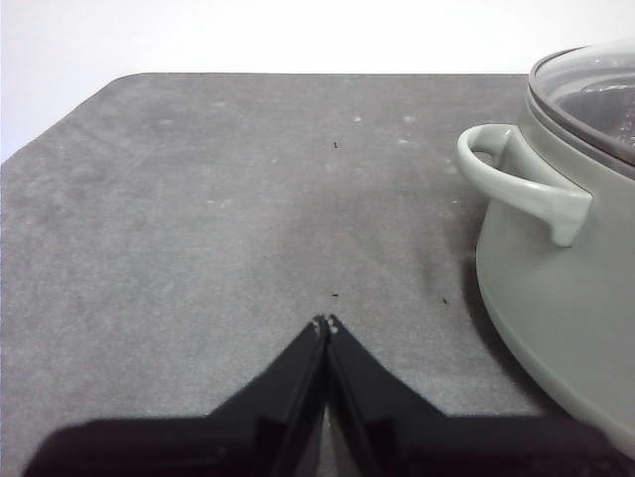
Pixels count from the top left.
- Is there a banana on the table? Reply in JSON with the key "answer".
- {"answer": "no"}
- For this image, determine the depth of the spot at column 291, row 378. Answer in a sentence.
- The distance between the lens and the spot at column 291, row 378 is 9.2 centimeters.
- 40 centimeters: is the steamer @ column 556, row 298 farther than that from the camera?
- No
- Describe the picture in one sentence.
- A pale grey-green pot with a side handle and a clear lid sits at the right of a grey tabletop, with dark gripper fingers at the bottom.
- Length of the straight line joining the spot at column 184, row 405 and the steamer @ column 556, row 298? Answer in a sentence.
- The straight-line distance between the spot at column 184, row 405 and the steamer @ column 556, row 298 is 19.2 centimeters.
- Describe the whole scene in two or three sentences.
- A mostly bare grey surface with a few small dark specks stretches back to a white background. On the right, partly out of frame, is a pale grey-green pot-like appliance with a loop handle and a transparent lid. The dark, blurry fingers of a gripper meet at a point near the bottom.
